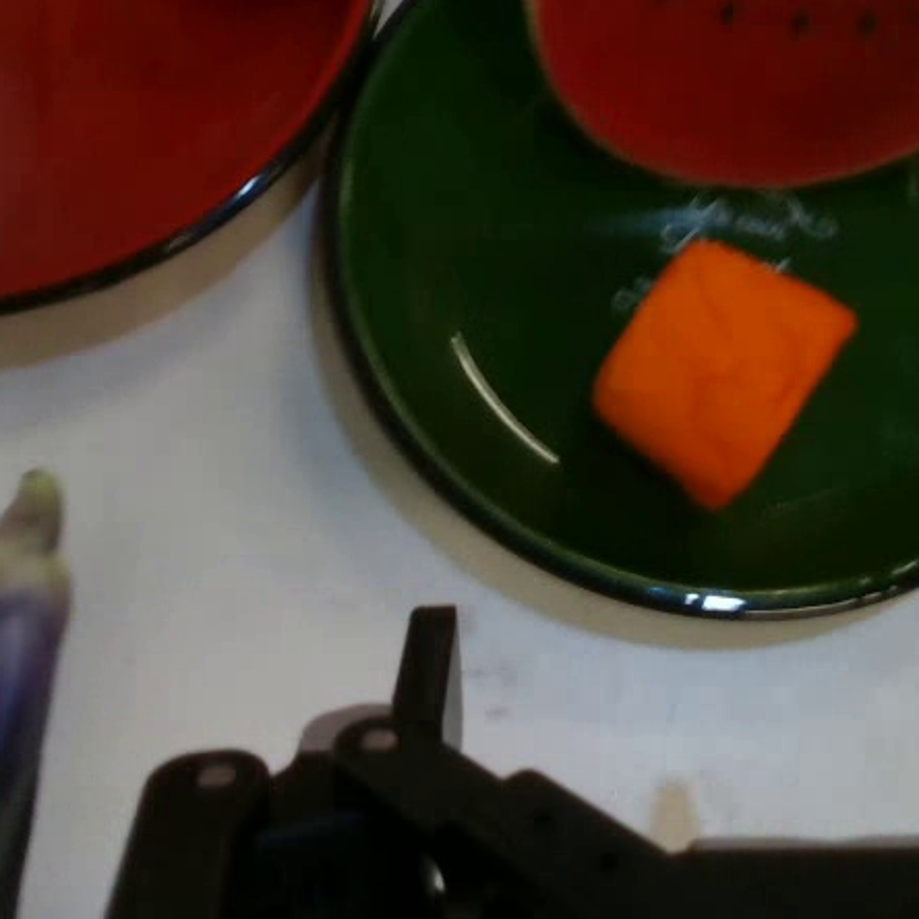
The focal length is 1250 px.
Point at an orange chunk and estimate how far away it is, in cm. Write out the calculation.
Location: (729, 344)
Edge pixels: (653, 459), (777, 273)
Size in the image = √((777 − 653)² + (459 − 273)²) = 224 px
Actual size ≈ 5.7 cm
Distance from the camera = focal length × actual size ÷ size in the image = 1250 × 5.7 ÷ 224 = 31.8 cm
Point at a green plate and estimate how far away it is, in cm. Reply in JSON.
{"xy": [493, 247], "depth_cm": 37.6}
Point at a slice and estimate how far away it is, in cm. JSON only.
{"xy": [723, 54], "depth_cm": 34.0}
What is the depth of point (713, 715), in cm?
33.7
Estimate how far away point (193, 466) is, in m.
0.35
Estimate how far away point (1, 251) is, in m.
0.36
